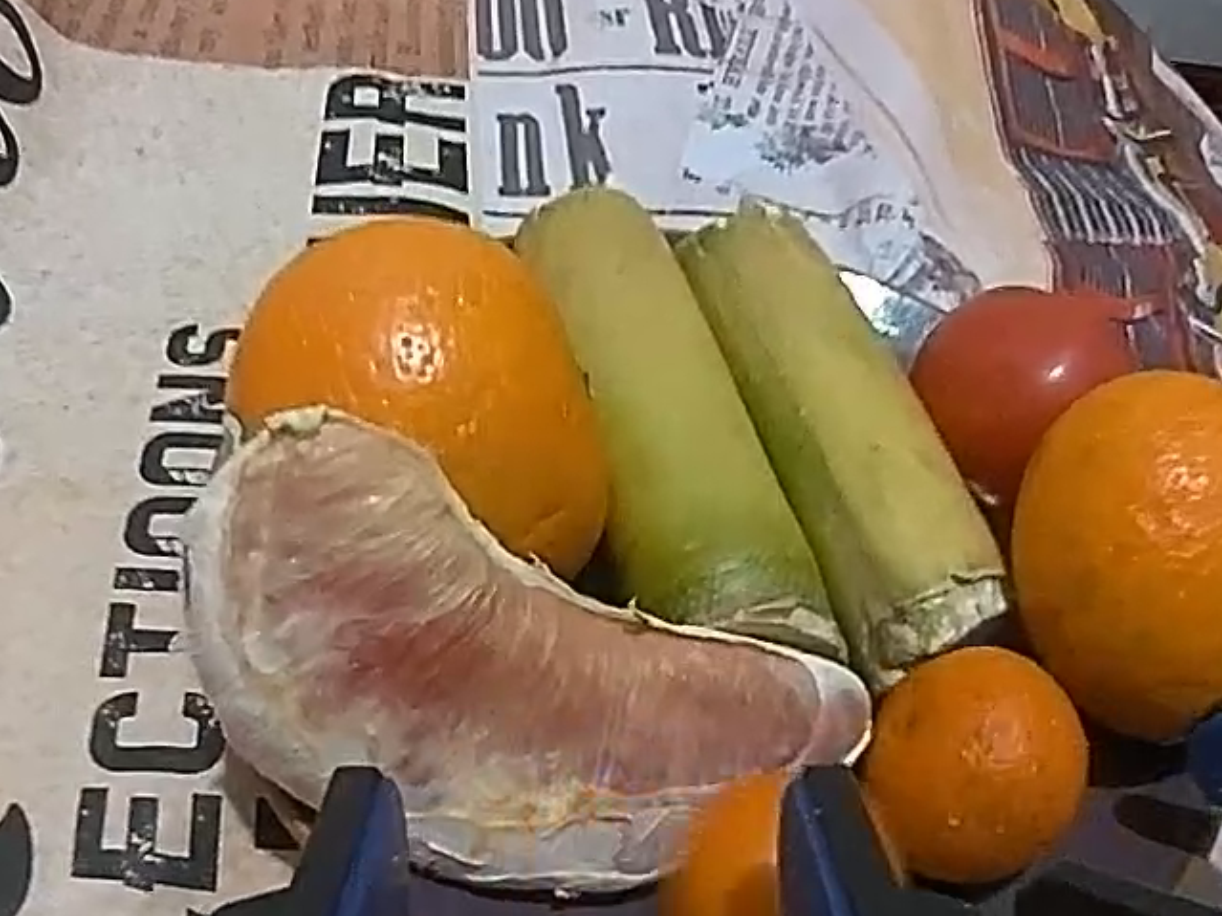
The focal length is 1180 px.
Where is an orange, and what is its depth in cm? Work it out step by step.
Pixel: (410, 324)
Opposite edges: (266, 283), (601, 442)
Apparent size = sqrt((601 - 266)**2 + (442 - 283)**2) = 371 px
Real size ~ 5.5 cm
Distance = focal length * real size / apparent size = 1180 * 5.5 / 371 = 17.5 cm
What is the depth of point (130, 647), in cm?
18.9
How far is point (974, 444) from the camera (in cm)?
22.0
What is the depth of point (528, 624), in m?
0.157
